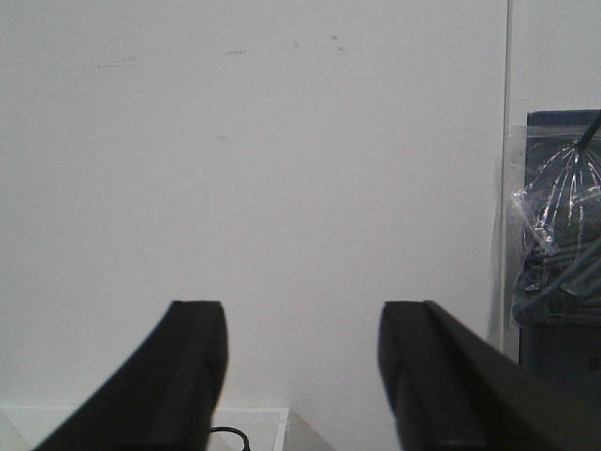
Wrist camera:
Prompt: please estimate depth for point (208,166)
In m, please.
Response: Depth: 0.709m.

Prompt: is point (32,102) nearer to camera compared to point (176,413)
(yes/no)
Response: No.

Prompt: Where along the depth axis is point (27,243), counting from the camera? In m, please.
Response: Approximately 0.740m.

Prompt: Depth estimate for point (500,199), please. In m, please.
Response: It's 0.690m away.

